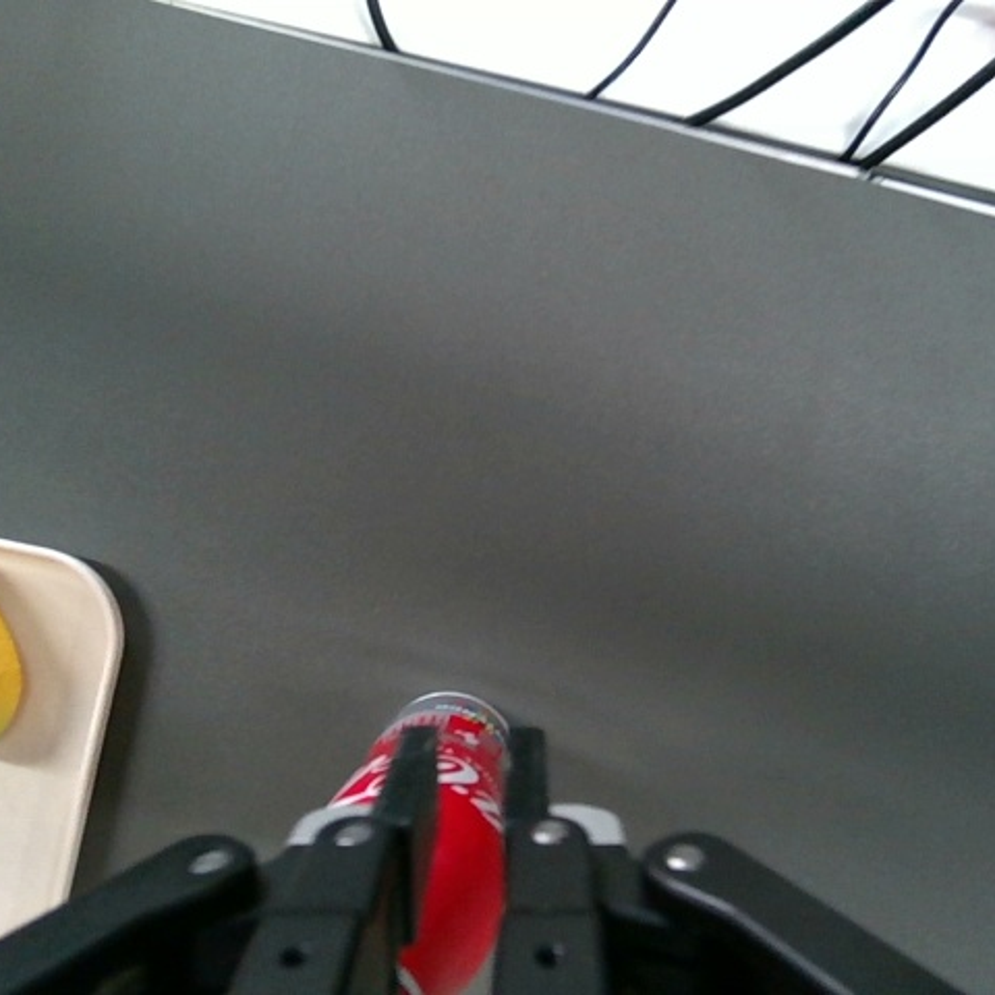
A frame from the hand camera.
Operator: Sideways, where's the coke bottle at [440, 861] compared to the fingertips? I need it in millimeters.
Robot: left: 4 mm
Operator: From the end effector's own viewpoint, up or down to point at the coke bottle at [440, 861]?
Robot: down
